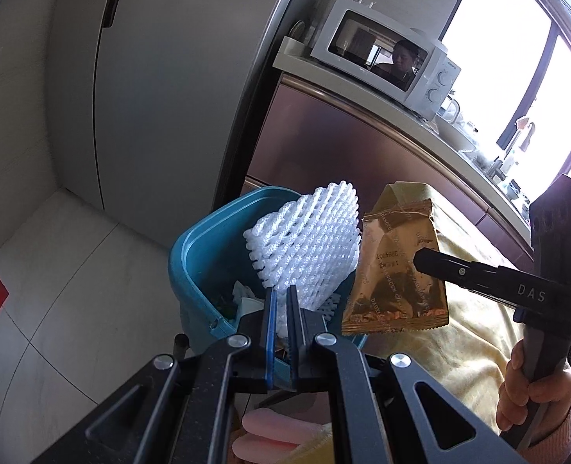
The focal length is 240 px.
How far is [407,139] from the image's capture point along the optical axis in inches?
20.30

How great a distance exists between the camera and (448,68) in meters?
0.493

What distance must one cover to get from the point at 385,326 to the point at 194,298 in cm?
14.5

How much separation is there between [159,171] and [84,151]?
0.393 metres

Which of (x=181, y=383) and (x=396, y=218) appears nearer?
(x=181, y=383)

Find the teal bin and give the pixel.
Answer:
(195, 268)

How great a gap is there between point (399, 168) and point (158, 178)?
686 mm

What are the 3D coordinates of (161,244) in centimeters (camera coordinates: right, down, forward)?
(-51.5, 5.4, 91.1)

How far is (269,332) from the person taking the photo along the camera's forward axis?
8.7 centimetres

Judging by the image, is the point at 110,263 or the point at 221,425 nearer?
the point at 221,425

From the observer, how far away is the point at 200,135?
533 millimetres

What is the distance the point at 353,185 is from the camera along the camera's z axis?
633 mm

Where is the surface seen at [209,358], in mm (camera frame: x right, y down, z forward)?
(-24, 40, 66)

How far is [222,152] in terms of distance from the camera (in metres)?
0.555

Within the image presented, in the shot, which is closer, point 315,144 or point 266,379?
point 266,379

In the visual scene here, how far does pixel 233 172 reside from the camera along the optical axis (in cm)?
70.9

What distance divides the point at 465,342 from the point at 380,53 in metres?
0.756

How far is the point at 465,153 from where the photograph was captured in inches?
33.51
